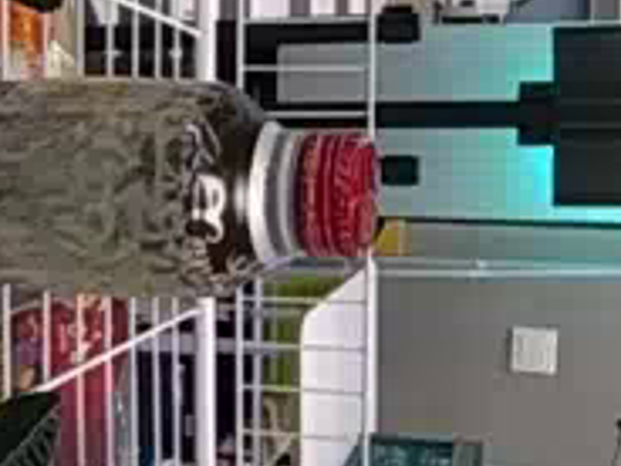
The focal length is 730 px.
1. What's the range from the camera to the point at (615, 234)?
[1] 1.94 metres
[2] 0.99 metres
[3] 3.80 metres
[4] 0.50 metres
1
2. Depth to the point at (99, 386), please.
[1] 0.48 metres
[2] 0.71 metres
1
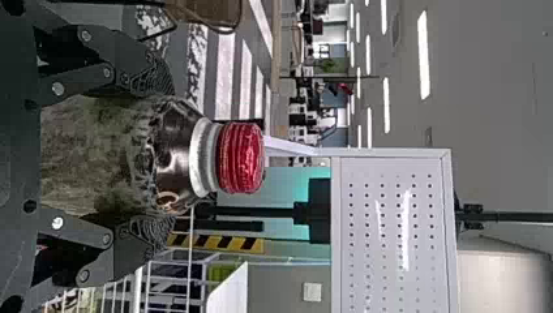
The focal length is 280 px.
3. What's the range from the camera to the point at (287, 197)?
[1] 2.18 metres
[2] 10.53 metres
[3] 4.79 metres
[4] 0.99 metres
1
4. Depth to the point at (514, 146), please.
[1] 1.47 metres
[2] 2.23 metres
2
